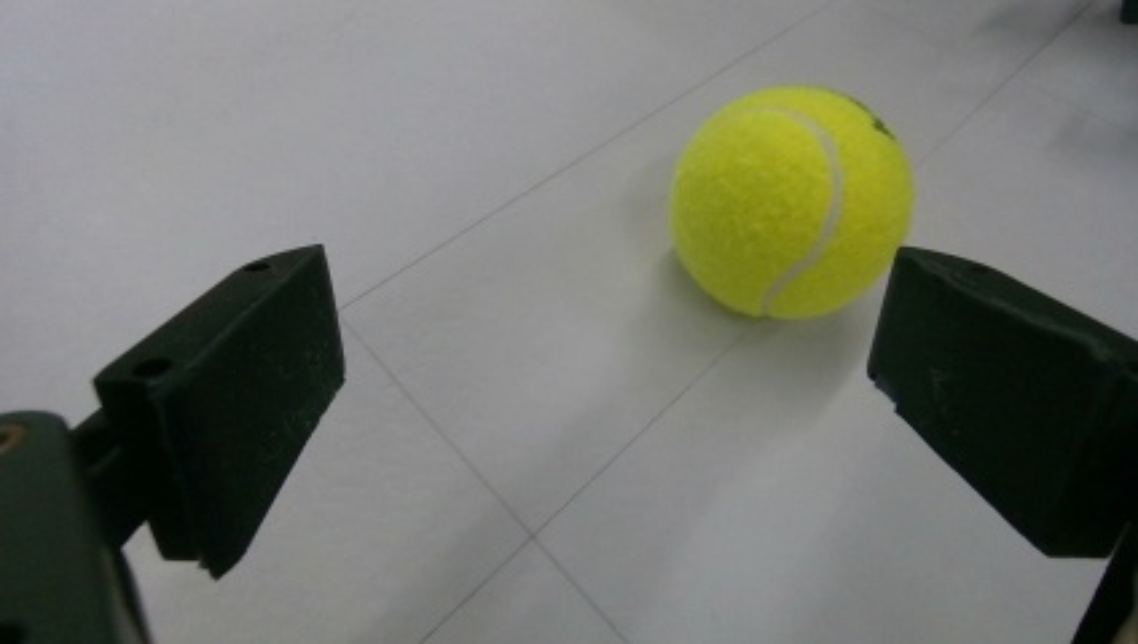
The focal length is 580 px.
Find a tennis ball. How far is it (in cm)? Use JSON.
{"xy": [793, 186], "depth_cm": 14.2}
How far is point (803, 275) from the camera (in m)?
0.150
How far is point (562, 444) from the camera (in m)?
0.162
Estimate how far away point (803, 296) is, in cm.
15.6
